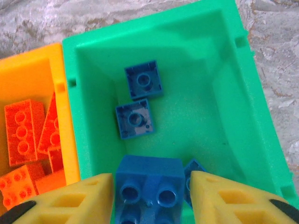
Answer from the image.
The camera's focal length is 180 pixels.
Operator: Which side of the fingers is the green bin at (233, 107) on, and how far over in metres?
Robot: 0.060 metres right
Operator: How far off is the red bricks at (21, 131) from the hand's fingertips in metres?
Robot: 0.167 metres
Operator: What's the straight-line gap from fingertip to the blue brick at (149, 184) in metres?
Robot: 0.006 metres
